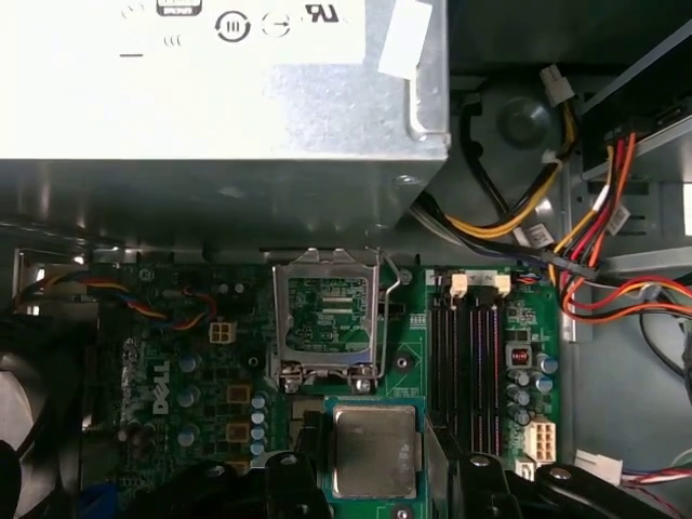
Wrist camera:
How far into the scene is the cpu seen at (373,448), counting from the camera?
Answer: 15.3 cm
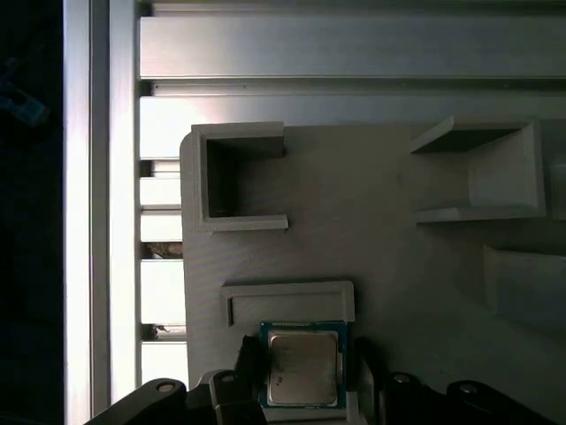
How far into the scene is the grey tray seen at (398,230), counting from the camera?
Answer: 16.5 cm
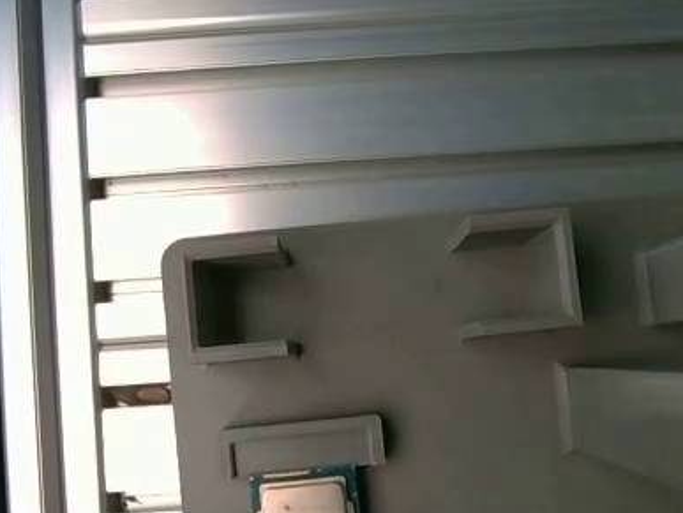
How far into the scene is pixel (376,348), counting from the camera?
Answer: 25.6 cm
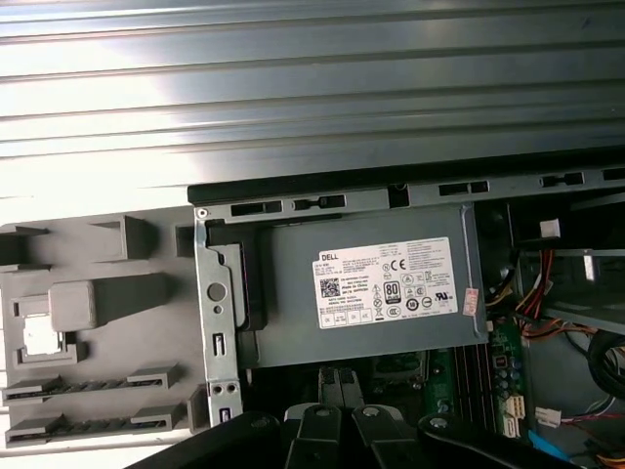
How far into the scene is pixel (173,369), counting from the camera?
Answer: 35.3 cm
